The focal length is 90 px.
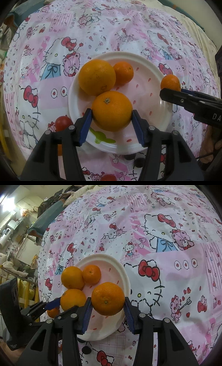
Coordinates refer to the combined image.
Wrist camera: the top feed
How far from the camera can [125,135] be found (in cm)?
13.5

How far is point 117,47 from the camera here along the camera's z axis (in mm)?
197

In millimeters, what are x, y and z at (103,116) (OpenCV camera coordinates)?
(-9, 32, 101)

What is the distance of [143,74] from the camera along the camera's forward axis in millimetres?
183

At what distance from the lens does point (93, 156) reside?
117 mm

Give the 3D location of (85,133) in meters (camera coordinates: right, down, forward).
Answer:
(-0.027, 0.046, 0.078)

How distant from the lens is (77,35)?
192 millimetres

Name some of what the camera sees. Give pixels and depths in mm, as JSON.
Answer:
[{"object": "white plate", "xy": [155, 78], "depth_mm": 171}, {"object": "red tomato", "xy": [63, 122], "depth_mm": 112}, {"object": "smaller orange", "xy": [123, 74], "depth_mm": 148}]

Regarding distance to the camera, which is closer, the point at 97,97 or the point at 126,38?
the point at 97,97

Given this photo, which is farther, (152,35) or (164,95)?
(152,35)

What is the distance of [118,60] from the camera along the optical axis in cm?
17.6

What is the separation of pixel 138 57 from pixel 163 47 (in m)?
0.14

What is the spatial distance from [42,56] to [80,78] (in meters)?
0.15

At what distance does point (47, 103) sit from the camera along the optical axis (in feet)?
0.42

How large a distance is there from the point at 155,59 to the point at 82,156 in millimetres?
277

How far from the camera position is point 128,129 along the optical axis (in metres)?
0.14

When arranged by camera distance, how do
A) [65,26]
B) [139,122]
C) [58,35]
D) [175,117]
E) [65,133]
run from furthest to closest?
[65,26] → [58,35] → [175,117] → [139,122] → [65,133]

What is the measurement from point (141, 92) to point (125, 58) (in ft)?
0.27
